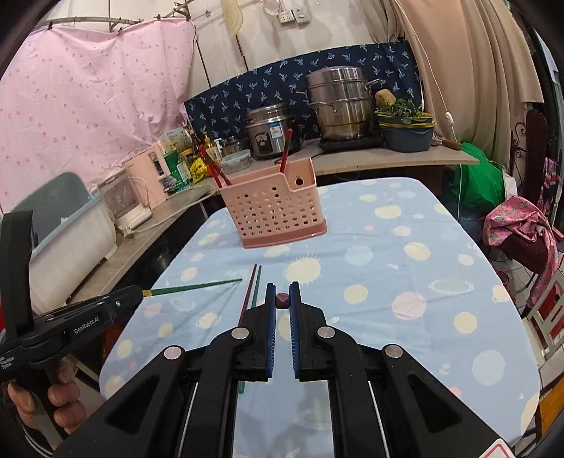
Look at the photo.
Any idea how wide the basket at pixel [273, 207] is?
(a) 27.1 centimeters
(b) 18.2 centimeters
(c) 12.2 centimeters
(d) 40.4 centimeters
b
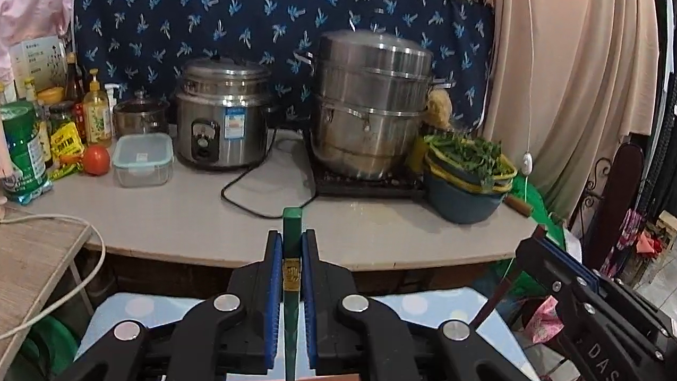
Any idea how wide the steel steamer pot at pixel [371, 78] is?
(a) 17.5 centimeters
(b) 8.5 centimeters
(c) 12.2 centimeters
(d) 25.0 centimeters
d
